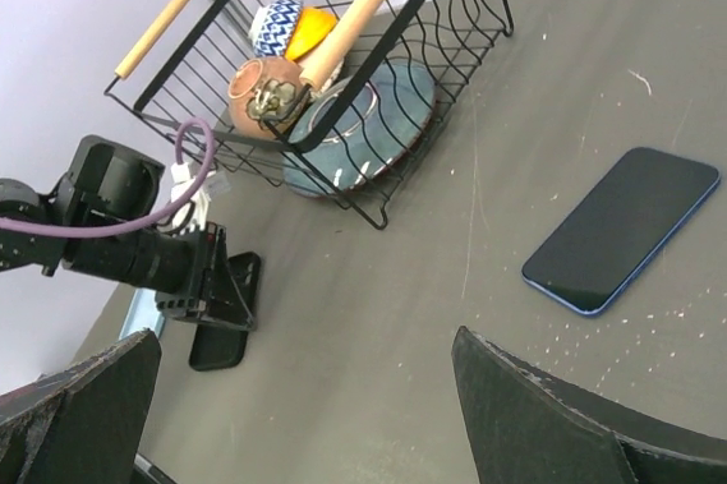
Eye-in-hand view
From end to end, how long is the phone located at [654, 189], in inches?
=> 5.7 in
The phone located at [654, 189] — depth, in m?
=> 0.380 m
